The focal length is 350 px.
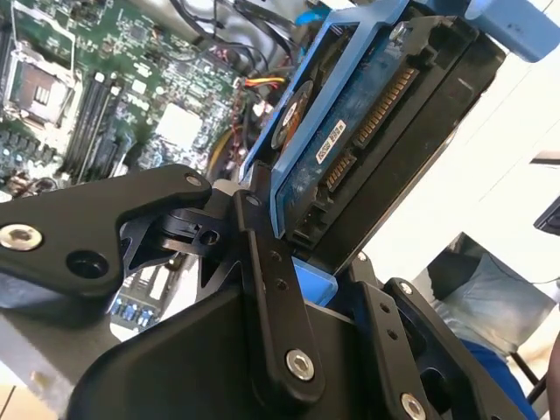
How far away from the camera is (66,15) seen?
0.38 meters

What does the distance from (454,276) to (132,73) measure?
106.0 cm

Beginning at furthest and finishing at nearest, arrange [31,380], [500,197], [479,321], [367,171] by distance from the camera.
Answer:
[479,321], [500,197], [367,171], [31,380]

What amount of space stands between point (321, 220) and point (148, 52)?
0.38 metres

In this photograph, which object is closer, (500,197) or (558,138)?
(558,138)

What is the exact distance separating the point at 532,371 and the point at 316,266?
125.6 cm

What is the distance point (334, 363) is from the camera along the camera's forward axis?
8.0 centimetres

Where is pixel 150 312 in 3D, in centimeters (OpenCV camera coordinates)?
(-16.3, 13.3, 44.0)

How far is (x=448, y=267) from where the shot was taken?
43.45 inches

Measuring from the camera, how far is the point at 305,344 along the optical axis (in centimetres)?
7.1

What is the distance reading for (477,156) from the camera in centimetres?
49.5

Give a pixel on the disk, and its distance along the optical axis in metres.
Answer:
(376, 131), 0.096 metres

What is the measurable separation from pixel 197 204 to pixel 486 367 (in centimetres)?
104.4

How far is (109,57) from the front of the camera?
399 millimetres

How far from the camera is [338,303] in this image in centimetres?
11.2

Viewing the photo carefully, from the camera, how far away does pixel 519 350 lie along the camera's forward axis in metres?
1.05

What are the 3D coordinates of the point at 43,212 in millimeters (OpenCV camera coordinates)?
(-49, 1, 72)

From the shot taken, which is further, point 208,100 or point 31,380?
point 208,100
